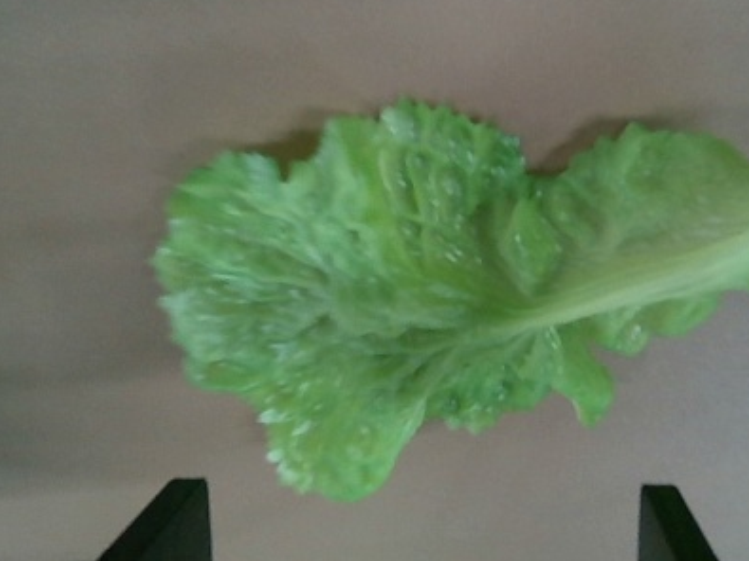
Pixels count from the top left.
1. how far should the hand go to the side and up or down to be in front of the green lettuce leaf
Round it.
Left 1 centimetre and up 4 centimetres
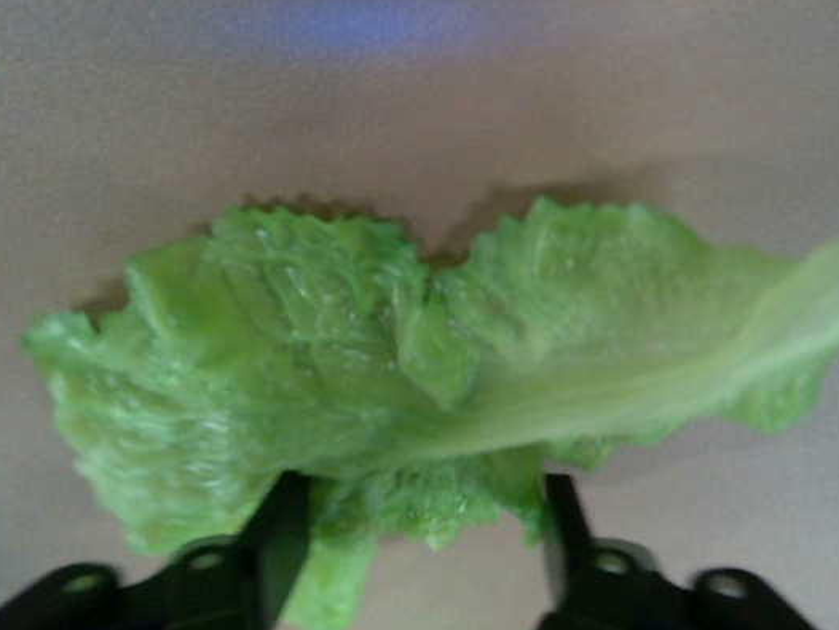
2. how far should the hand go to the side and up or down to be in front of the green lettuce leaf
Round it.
Left 2 centimetres and up 5 centimetres
